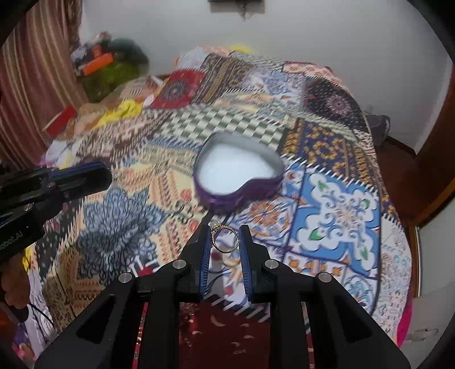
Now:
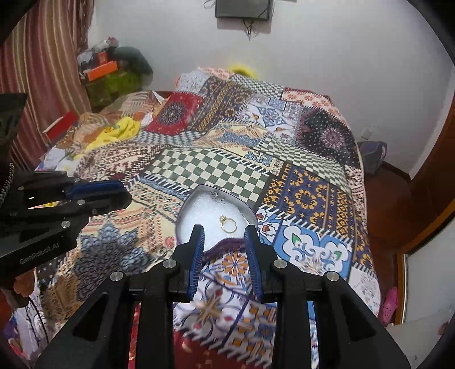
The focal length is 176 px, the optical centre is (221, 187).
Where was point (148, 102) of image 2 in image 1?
[147, 87]
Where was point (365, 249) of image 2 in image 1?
[389, 201]
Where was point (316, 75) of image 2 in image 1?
[314, 51]
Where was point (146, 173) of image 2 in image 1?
[155, 136]
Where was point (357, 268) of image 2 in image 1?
[387, 219]
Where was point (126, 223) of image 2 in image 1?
[134, 184]
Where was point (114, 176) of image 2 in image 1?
[119, 144]
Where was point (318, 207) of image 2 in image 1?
[338, 158]
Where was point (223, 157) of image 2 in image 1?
[235, 114]
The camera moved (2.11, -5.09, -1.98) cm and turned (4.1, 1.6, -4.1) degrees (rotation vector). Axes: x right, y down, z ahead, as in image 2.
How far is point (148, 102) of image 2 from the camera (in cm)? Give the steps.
Same point in image 1: (147, 87)
Lens distortion: too large to triangulate
Estimated depth ≈ 91.4 cm
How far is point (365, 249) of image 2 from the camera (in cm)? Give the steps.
Same point in image 1: (389, 201)
Lens distortion: too large to triangulate
Estimated depth ≈ 21.1 cm
